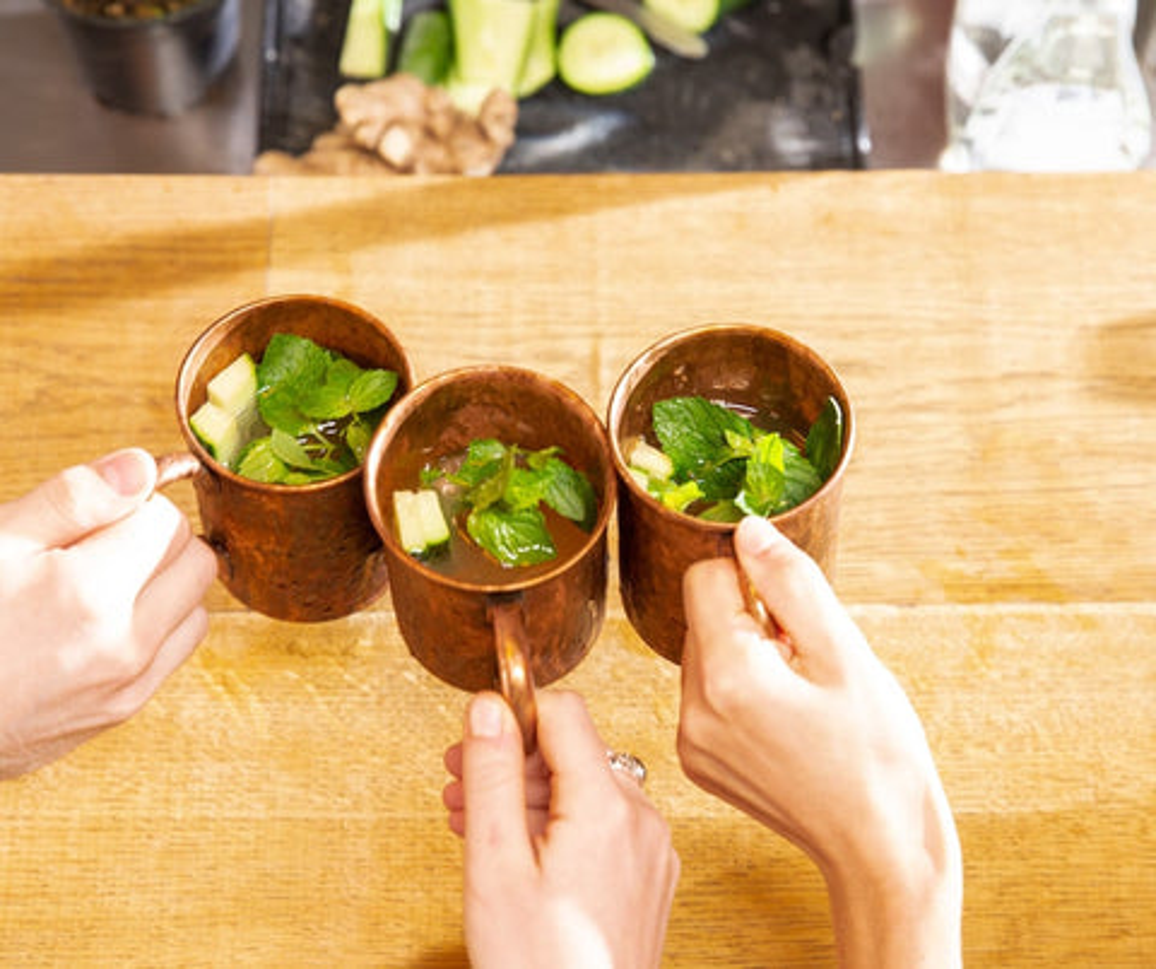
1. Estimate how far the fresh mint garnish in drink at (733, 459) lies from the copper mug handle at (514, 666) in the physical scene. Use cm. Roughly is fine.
Around 11 cm
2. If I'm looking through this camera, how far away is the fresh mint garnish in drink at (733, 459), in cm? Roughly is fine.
Around 72 cm
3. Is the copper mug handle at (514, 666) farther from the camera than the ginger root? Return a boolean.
False
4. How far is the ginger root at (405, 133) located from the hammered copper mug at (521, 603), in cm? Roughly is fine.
Around 52 cm
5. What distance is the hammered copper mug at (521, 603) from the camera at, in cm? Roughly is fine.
Around 68 cm
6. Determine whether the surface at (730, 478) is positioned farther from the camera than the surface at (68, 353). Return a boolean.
False
